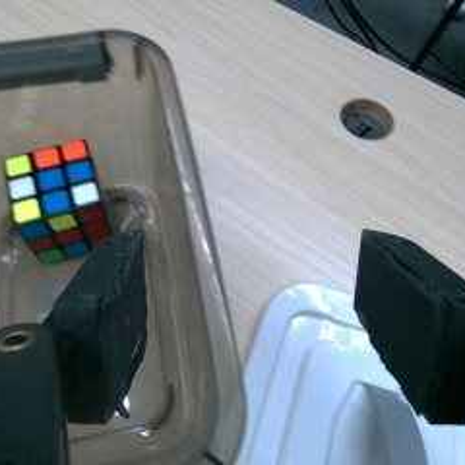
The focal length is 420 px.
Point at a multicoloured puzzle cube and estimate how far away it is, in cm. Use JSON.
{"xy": [57, 202], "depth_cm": 26.2}
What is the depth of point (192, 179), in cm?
19.3
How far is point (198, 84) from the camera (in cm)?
39.8
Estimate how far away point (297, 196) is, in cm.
34.4
